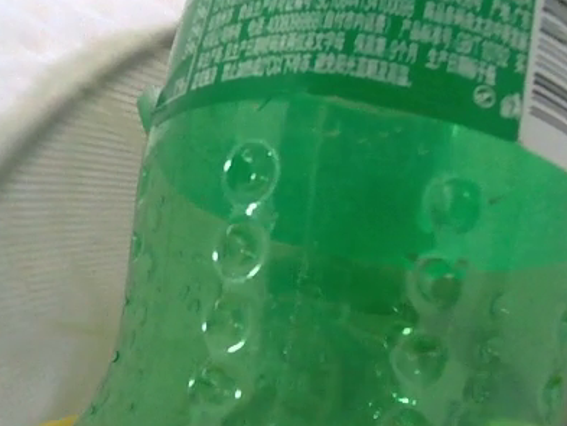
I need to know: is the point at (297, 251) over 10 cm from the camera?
No
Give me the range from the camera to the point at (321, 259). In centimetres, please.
It's about 6.6 cm away.
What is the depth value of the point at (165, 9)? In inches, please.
The camera is 18.2 in from the point at (165, 9).
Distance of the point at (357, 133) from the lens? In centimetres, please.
Around 6.9 cm.
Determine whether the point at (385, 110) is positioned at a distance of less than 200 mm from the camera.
Yes
